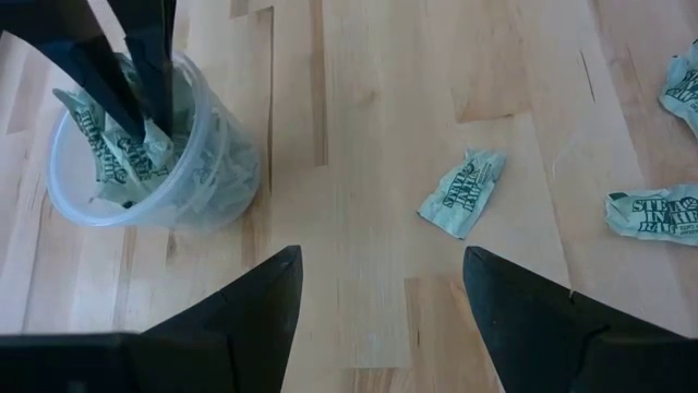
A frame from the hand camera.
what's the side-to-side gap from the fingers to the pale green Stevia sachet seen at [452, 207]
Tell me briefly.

For the pale green Stevia sachet seen at [452, 207]: 4.8 centimeters to the right.

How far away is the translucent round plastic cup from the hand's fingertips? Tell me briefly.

About 12.9 centimeters.

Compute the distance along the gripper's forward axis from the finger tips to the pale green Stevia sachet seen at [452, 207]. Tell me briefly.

9.5 centimeters from the fingertips.

